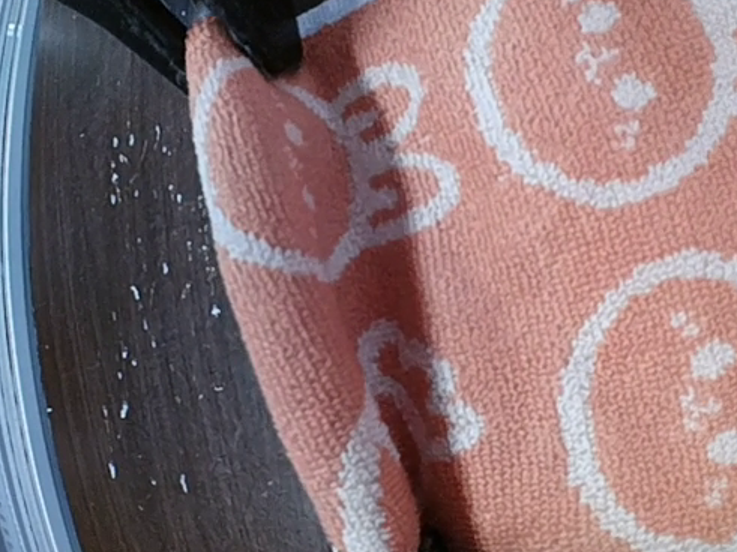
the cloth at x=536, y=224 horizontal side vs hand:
right
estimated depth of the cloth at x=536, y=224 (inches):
3.3
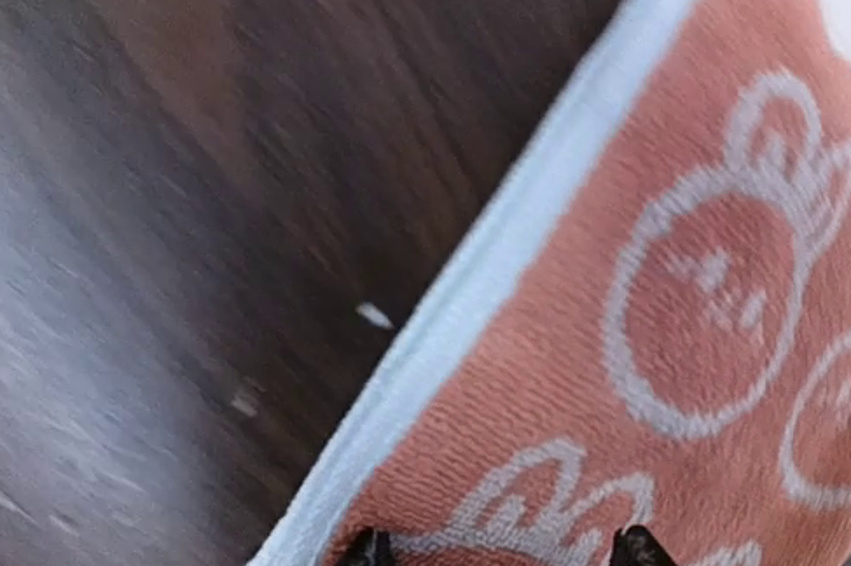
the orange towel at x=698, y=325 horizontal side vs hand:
right
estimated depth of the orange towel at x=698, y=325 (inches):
4.0
